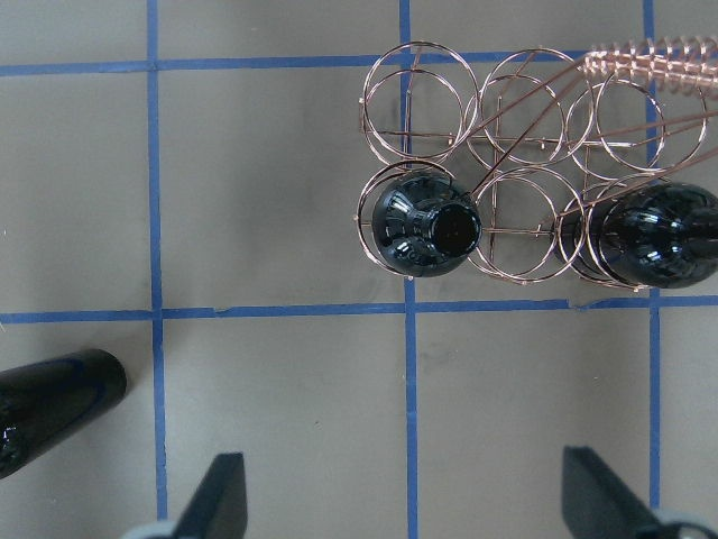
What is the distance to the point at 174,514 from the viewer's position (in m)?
0.505

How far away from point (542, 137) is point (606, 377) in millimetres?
239

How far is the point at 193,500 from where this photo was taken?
0.390 feet

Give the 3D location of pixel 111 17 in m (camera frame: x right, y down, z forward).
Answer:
(-0.237, -0.239, 0.493)

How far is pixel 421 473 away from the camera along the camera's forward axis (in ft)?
1.654

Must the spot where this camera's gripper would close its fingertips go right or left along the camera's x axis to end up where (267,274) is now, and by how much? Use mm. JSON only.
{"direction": "left", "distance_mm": 102}

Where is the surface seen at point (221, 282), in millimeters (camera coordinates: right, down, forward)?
(-134, 12, 500)

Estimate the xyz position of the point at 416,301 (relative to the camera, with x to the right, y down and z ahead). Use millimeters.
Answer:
(53, 31, 501)

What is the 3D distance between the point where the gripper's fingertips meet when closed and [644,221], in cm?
26.6

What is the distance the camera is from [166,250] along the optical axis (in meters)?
0.499

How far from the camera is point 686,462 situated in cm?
50.5

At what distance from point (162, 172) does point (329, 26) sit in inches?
8.29

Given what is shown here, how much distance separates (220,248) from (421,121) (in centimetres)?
22.6

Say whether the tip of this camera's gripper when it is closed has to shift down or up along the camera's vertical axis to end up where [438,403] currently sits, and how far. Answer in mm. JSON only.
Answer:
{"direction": "down", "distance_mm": 71}

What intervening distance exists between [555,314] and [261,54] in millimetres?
374

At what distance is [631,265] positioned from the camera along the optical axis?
0.353m

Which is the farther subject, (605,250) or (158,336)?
(158,336)

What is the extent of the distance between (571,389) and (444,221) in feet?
1.098

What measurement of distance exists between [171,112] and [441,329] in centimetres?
33.0

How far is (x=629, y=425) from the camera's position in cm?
50.4

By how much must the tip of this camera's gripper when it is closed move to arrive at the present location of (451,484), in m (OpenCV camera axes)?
(0.075, 0.150, 0.344)

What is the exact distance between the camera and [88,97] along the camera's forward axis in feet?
1.623

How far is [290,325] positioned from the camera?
0.501m
